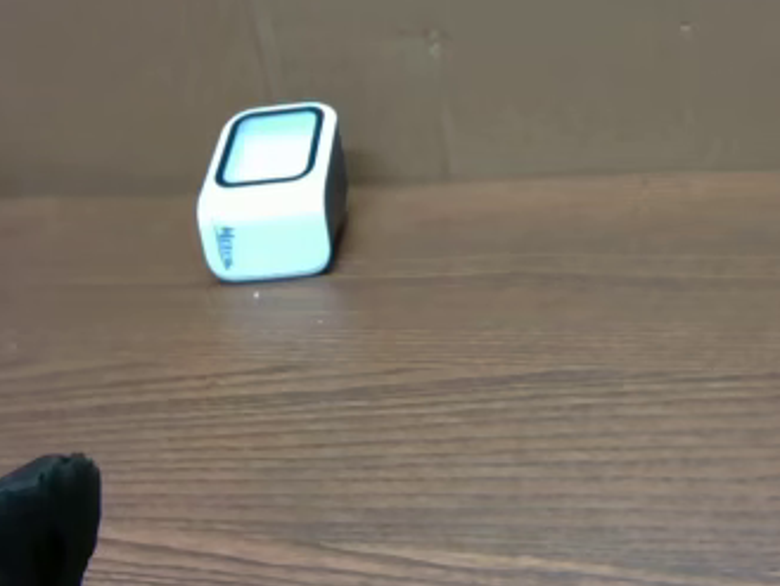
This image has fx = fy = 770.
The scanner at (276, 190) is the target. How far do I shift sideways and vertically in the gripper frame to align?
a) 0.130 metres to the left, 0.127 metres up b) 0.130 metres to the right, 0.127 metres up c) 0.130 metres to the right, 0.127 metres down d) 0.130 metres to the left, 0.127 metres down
d
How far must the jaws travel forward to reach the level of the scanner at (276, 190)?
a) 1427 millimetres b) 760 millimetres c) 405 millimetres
c
